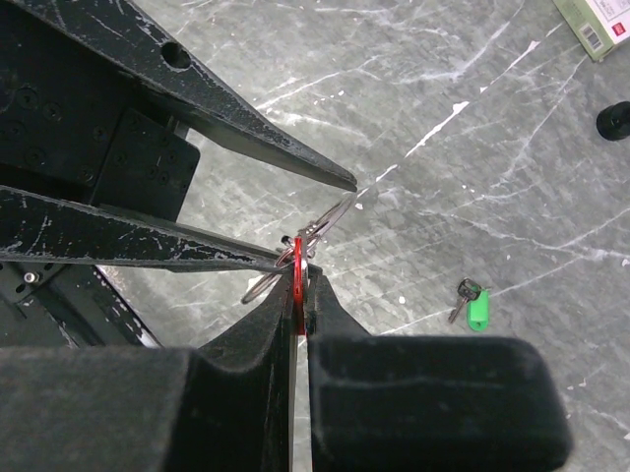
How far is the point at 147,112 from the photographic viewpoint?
0.153m

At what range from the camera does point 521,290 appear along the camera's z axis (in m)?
0.431

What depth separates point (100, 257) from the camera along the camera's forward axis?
125 mm

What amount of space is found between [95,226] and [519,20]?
1.687 feet

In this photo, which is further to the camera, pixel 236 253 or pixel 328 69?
pixel 328 69

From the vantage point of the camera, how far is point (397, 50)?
44.0cm

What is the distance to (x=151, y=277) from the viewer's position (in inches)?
15.97

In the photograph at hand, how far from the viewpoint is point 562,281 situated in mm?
435

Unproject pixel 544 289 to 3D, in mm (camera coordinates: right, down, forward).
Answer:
(251, 64, 433)

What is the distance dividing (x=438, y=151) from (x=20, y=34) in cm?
39.4

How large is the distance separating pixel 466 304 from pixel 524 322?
0.070 metres

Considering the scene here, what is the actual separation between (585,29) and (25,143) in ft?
1.792

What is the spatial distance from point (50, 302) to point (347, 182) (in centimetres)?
38.5

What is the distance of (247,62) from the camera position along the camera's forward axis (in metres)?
0.428

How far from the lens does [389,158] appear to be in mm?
431

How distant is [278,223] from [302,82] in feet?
0.528

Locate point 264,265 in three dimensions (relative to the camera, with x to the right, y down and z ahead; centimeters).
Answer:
(-2.3, 1.2, 15.1)

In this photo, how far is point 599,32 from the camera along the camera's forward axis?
1.393ft

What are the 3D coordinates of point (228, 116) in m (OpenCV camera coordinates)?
(-0.033, -0.042, 0.138)

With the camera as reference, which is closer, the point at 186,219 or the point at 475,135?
the point at 186,219

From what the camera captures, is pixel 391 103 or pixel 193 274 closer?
pixel 193 274
